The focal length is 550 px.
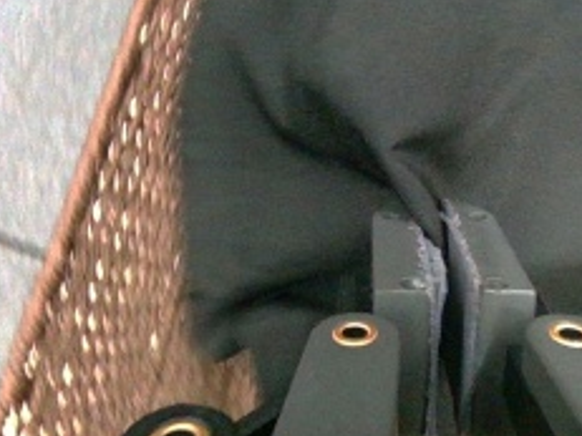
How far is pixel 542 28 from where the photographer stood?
0.090 meters

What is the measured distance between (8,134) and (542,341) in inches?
53.41

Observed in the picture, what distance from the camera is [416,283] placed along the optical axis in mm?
79

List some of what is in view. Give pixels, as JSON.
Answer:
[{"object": "cloth", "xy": [452, 97]}]

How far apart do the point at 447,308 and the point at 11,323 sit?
121.8cm

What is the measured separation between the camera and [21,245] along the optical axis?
118.6cm

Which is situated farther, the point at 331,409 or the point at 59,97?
the point at 59,97

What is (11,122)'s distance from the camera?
126.5 centimetres

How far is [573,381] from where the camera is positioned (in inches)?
2.26

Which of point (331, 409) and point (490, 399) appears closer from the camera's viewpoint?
point (331, 409)

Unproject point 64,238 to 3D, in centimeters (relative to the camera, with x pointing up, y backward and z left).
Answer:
(-0.8, -24.8, 9.3)

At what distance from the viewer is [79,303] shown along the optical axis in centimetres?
25.4

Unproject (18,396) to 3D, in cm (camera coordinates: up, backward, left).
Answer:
(-7.3, -24.4, 10.9)

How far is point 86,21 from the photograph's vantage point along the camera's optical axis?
4.127 feet

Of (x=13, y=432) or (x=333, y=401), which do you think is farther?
(x=13, y=432)

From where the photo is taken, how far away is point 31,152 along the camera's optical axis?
4.032 ft

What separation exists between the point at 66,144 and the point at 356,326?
4.036 ft
